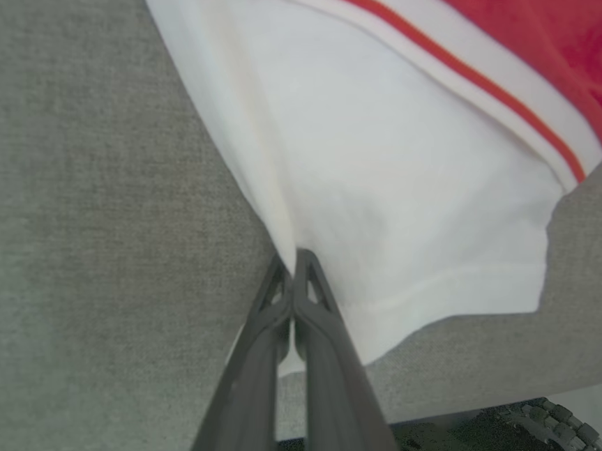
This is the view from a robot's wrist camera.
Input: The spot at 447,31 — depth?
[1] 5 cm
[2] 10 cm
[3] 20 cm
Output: [2]
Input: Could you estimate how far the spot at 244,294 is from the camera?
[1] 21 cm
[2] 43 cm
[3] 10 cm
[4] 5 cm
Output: [3]
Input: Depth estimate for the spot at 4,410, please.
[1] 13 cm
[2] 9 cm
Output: [2]
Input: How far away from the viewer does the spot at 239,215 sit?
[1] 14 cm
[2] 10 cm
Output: [2]
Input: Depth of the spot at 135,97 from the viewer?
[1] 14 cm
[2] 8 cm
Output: [2]
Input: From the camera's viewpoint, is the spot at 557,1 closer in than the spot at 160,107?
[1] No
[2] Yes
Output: [1]
